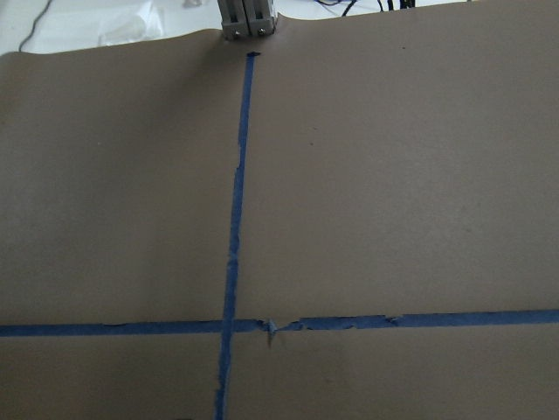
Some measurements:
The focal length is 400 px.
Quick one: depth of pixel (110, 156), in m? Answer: 0.454 m
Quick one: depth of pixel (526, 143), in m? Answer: 0.382 m
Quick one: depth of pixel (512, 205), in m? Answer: 0.350 m
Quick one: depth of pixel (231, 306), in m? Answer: 0.339 m
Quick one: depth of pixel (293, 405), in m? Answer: 0.292 m
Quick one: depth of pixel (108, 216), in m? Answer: 0.409 m
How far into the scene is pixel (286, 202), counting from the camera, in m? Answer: 0.386 m
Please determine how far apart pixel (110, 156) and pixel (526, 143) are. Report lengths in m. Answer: 0.430 m
